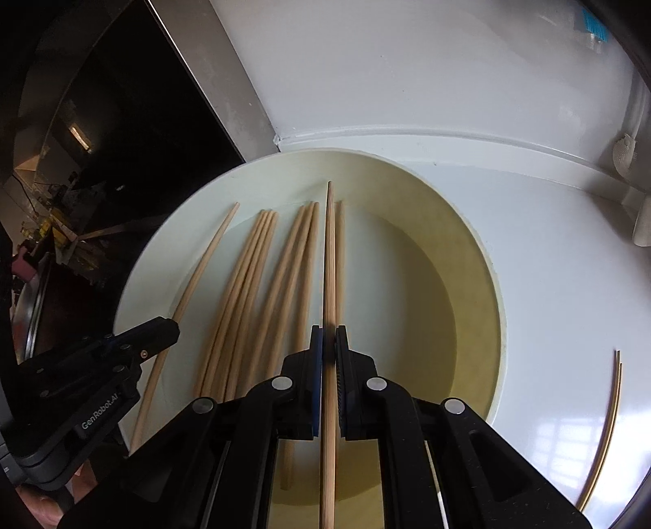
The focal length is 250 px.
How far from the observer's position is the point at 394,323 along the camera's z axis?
6.38 inches

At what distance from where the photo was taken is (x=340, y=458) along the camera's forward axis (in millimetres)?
127

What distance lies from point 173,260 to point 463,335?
257 millimetres

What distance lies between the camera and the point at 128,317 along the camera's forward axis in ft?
0.563

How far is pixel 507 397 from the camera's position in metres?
0.135

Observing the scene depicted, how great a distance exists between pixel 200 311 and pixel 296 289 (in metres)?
0.096

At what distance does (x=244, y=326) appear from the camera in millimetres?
182

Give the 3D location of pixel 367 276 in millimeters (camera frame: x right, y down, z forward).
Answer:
(29, 0, 182)

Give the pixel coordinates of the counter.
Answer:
(549,265)

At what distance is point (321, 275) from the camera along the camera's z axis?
0.191m

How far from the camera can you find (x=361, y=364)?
0.089 meters

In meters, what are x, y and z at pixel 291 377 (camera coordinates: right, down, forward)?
(-0.013, 0.036, 0.082)

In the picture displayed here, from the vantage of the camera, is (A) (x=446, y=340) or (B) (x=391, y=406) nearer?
(B) (x=391, y=406)

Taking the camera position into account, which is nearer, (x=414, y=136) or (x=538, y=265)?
(x=538, y=265)

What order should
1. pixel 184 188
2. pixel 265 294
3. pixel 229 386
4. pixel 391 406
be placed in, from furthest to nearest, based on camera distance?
1. pixel 184 188
2. pixel 265 294
3. pixel 229 386
4. pixel 391 406

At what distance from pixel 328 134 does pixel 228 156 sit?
0.121 metres

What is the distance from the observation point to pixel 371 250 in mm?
191
